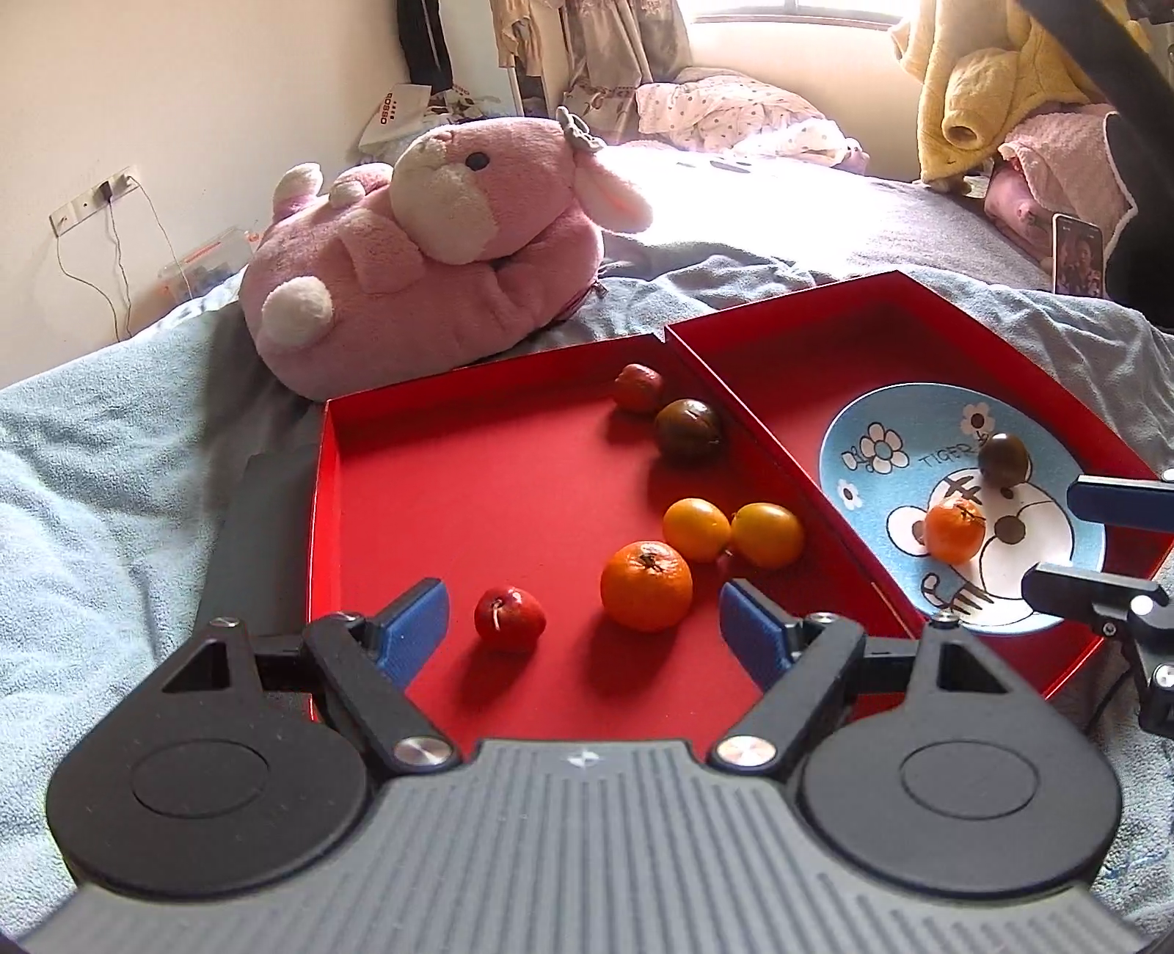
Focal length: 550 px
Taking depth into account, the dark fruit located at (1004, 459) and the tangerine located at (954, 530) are 8.3 centimetres apart.
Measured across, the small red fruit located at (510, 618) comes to 3.1 centimetres.
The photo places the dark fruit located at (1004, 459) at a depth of 28.0 centimetres.
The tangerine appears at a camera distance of 25.1 centimetres.
